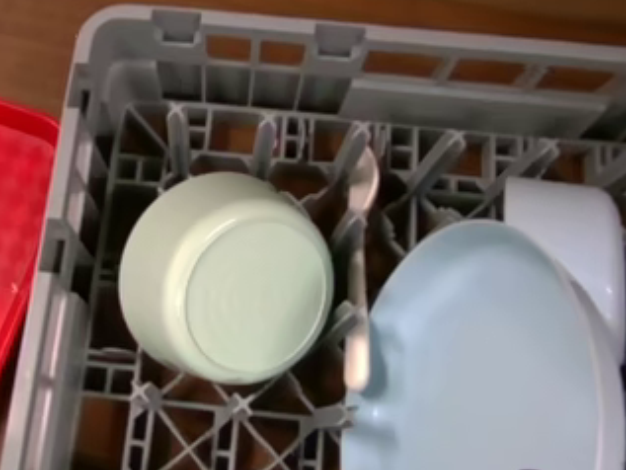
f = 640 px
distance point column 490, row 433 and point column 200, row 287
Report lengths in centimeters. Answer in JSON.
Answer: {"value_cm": 15.1}
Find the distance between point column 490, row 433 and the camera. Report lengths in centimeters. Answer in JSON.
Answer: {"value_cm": 30.9}
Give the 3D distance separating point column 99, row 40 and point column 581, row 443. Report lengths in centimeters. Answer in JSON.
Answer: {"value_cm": 31.5}
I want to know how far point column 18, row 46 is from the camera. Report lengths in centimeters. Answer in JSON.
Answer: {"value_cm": 46.0}
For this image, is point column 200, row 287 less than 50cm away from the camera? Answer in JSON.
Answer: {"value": true}
